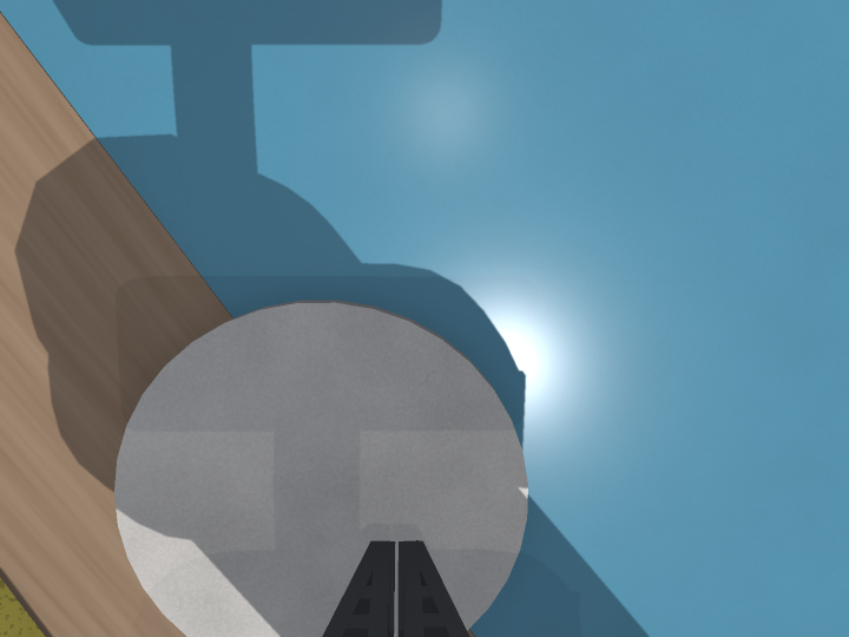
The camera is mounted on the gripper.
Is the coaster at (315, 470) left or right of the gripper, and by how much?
Left: 0.019 meters.

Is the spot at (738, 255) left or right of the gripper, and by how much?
Right: 0.079 meters.

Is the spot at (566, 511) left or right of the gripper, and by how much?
Right: 0.042 meters.

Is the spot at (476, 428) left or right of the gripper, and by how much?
Right: 0.019 meters.

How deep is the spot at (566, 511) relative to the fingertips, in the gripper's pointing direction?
0.019 meters.

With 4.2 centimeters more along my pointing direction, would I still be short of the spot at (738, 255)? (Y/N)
N.

